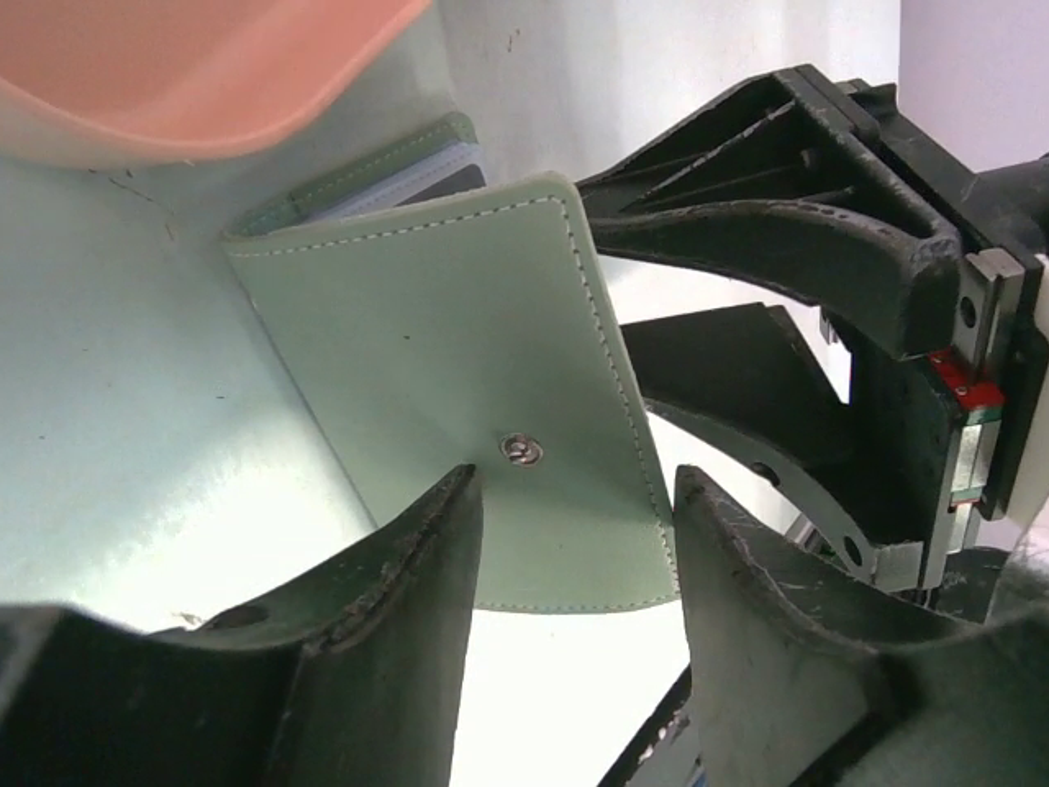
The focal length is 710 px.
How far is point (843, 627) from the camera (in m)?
0.068
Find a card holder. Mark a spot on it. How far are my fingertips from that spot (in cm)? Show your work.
Where the fingertips would meet: pixel (576, 480), depth ≈ 14.9 cm
Card holder: pixel (433, 302), depth ≈ 13.2 cm
Forward = object depth - fingertip depth = 13.2 - 14.9 = -1.7 cm
Right of the fingertips ≈ -2.7 cm
Down from the fingertips ≈ -3.5 cm
Distance = √(forward² + right² + down²) = √((-1.7)² + (-2.7)² + (-3.5)²) = 4.7 cm
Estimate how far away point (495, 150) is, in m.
0.205
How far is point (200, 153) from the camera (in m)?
0.098
